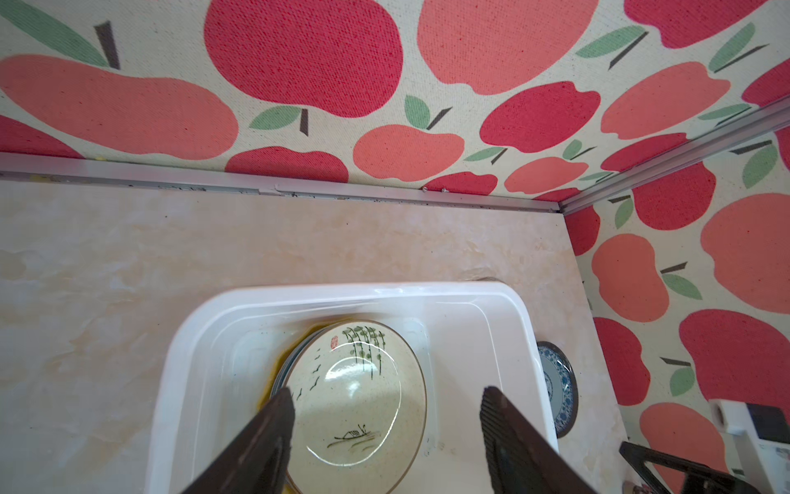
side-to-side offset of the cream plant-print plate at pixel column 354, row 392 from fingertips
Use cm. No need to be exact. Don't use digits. four centimetres to the left
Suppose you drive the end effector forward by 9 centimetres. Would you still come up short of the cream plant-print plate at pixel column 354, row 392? yes
